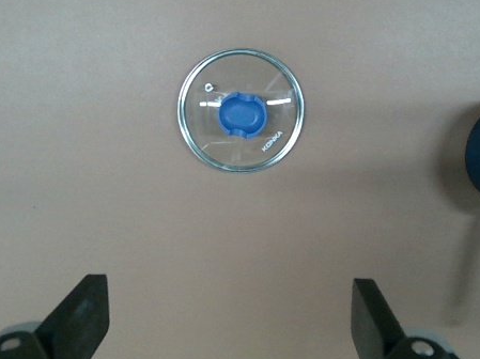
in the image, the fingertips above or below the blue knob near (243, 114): Below.
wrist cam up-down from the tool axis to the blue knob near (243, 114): Up 6.9 cm.
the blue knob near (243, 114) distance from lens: 51.7 cm.
